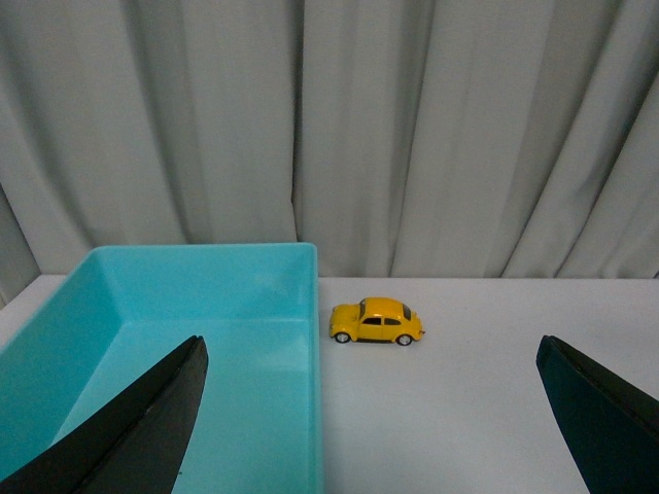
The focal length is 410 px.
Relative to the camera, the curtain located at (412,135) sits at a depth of 45.2 centimetres.
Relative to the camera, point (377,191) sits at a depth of 48.5 centimetres.
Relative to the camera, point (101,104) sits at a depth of 42.6 centimetres.
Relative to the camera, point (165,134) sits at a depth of 45.9 centimetres.
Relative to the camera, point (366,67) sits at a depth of 40.6 centimetres.
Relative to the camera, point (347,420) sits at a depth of 37.7 centimetres.
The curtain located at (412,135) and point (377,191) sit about 7.5 centimetres from each other.
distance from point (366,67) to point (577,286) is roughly 40.7 centimetres
